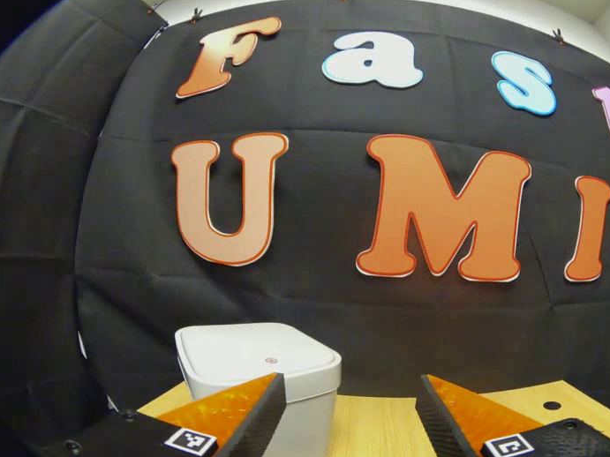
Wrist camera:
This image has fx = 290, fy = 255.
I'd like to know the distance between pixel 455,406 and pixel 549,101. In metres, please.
Looks like 0.834 metres.

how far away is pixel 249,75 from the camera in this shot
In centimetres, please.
Estimated at 63.4 centimetres.

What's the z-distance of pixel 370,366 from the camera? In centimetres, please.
Depth: 57.4 centimetres.

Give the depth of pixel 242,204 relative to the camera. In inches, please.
It's roughly 24.2 inches from the lens.

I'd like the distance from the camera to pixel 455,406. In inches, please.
I'd say 3.5 inches.

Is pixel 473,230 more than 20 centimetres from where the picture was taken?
yes

